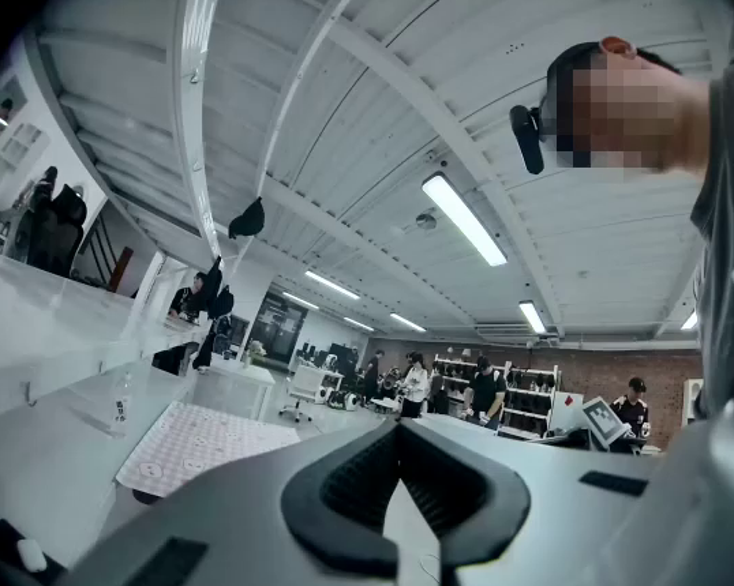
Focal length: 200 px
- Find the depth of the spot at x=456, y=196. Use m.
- Around 1.4 m
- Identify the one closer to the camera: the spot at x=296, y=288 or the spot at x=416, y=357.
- The spot at x=416, y=357
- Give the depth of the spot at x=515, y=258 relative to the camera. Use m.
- Around 2.1 m
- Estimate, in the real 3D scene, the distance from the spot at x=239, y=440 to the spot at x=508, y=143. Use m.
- Around 2.5 m
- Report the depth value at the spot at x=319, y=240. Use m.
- Around 3.4 m
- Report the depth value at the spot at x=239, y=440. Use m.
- Around 0.7 m
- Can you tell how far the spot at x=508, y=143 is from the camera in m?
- Around 1.2 m
